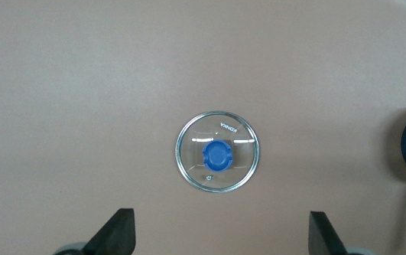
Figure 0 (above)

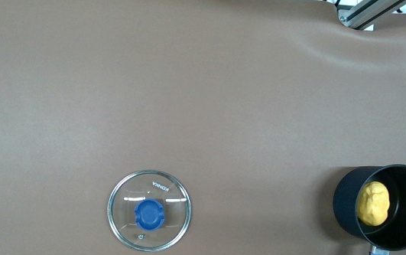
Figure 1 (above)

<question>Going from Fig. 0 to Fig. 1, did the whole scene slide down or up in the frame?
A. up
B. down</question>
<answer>B</answer>
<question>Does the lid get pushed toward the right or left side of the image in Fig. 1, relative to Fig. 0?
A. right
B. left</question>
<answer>B</answer>
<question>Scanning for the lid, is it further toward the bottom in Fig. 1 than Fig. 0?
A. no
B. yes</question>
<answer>B</answer>
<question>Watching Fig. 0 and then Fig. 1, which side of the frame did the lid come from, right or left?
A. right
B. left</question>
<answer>A</answer>
